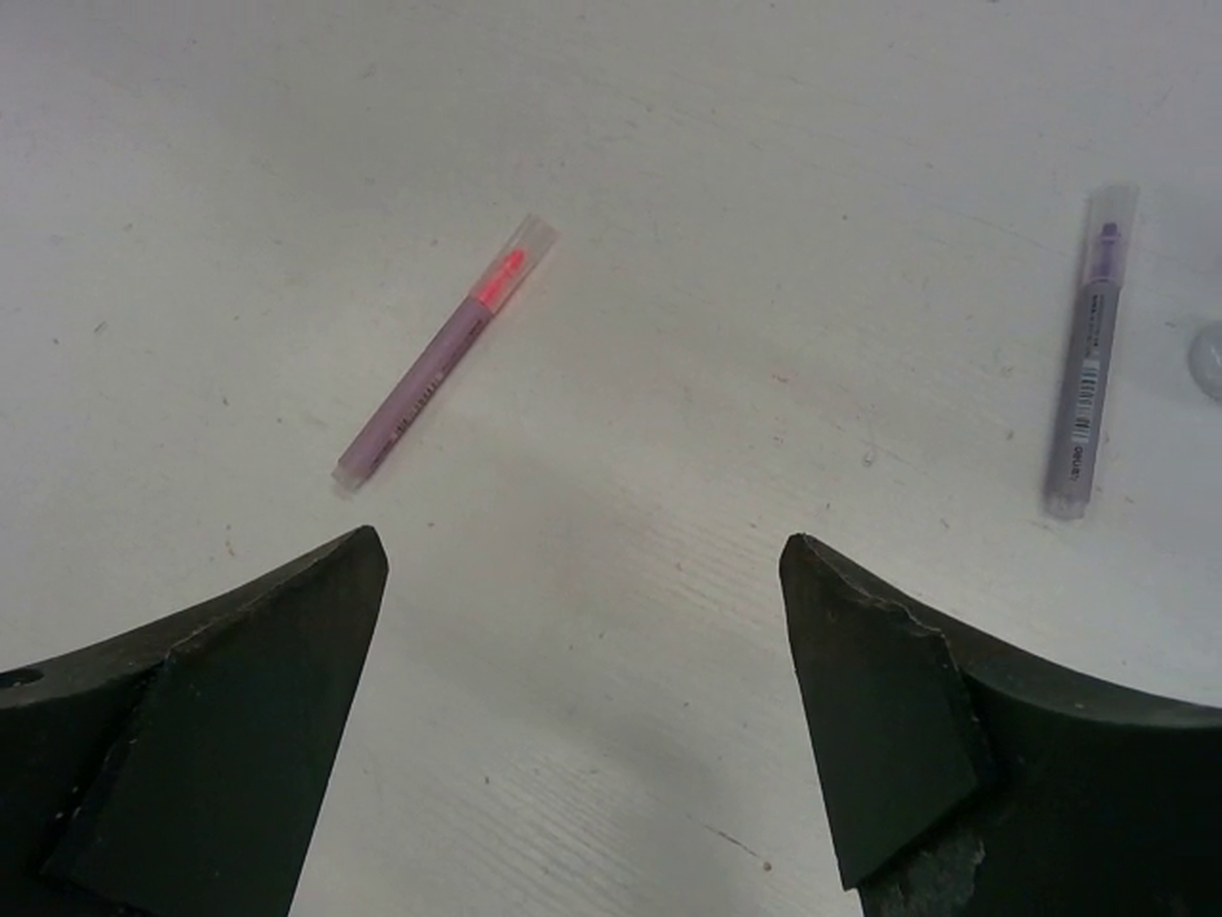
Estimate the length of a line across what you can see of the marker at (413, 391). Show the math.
Real size: about 12.1 cm
Endpoints: (341, 484), (545, 224)
Size in pixels = sqrt((545 - 341)^2 + (484 - 224)^2) = 330 px
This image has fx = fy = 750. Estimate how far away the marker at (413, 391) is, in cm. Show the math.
Distance = focal length * real size / size in pixels = 750 * 12.1 / 330 = 27.5 cm
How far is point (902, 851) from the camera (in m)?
0.091
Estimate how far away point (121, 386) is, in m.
0.289
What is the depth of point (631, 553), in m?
0.252
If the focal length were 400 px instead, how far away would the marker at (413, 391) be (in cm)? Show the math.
Distance = focal length * real size / size in pixels = 400 * 12.1 / 330 = 14.7 cm
